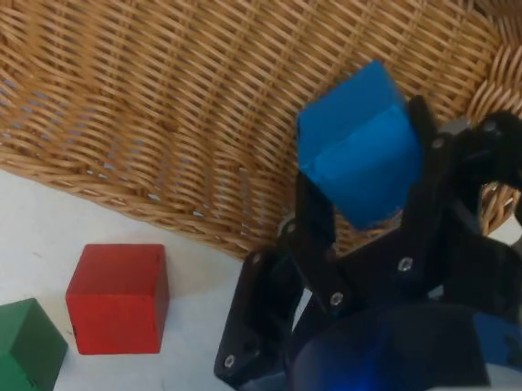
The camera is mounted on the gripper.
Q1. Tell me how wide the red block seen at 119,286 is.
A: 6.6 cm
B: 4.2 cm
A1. A

